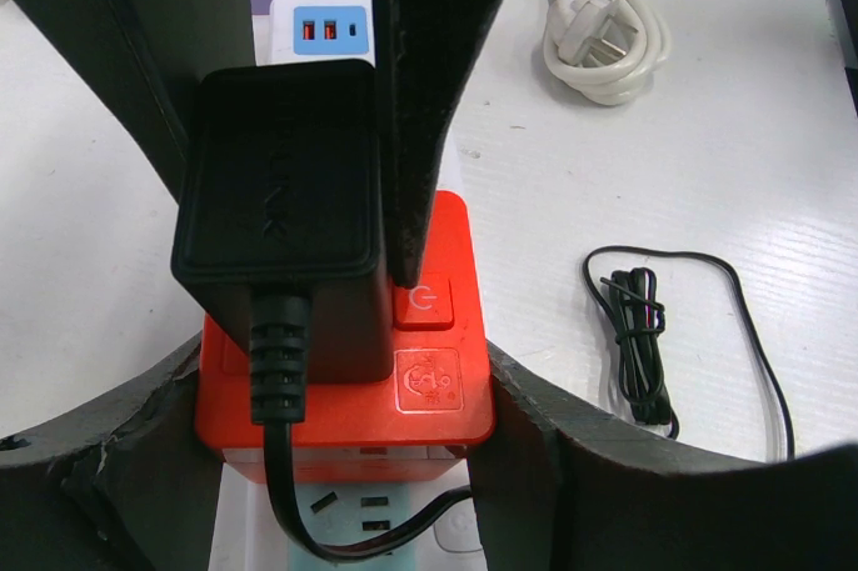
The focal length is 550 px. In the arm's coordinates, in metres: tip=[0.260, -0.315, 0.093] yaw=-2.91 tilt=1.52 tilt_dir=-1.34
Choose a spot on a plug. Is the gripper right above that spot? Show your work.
Plug: at (284, 184)
Spot straight below the gripper: (347, 344)
Offset right in the picture ~ -0.003 m
Offset up in the picture ~ -0.019 m, ignoring height (the point only appears above the landing spot because of the viewpoint)
Picture right, in the arm's axes = (cos(yaw), sin(yaw)) = (cos(-2.91), sin(-2.91)) = (-0.973, -0.230)
Picture up, in the arm's axes = (-sin(yaw), cos(yaw)) = (0.230, -0.973)
Move = offset right * picture right + offset up * picture up = -0.003 * (-0.973, -0.230) + (-0.019) * (0.230, -0.973) = (-0.001, 0.019) m
Target = tip + move = (0.260, -0.315) + (-0.001, 0.019) = (0.259, -0.296) m
Length of the move = sqrt((-0.001)**2 + 0.019**2) = 0.019 m
Lined up (within 0.02 m)? 0.019 < 0.02, so yes
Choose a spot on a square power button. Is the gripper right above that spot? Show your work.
Square power button: at (424, 302)
Spot straight below the gripper: (347, 344)
Offset right in the picture ~ 0.019 m
Offset up in the picture ~ -0.008 m, ignoring height (the point only appears above the landing spot because of the viewpoint)
Picture right, in the arm's axes = (cos(yaw), sin(yaw)) = (cos(-2.91), sin(-2.91)) = (-0.973, -0.230)
Picture up, in the arm's axes = (-sin(yaw), cos(yaw)) = (0.230, -0.973)
Move = offset right * picture right + offset up * picture up = 0.019 * (-0.973, -0.230) + (-0.008) * (0.230, -0.973) = (-0.020, 0.003) m
Target = tip + move = (0.260, -0.315) + (-0.020, 0.003) = (0.240, -0.312) m
Length of the move = sqrt((-0.020)**2 + 0.003**2) = 0.02022 m
Lined up (within 0.02 m)? 0.02022 >= 0.02, so no
